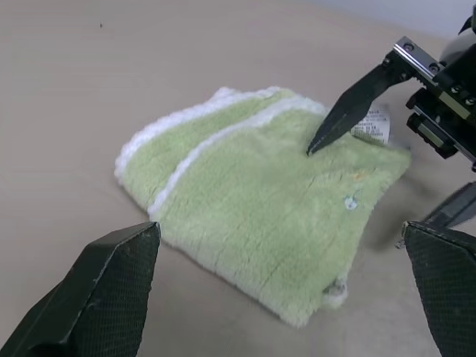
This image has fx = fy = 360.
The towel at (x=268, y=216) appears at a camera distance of 17.8 centimetres.
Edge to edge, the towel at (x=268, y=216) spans 13.4 centimetres.
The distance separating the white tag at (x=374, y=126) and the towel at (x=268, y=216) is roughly 10.1 centimetres.
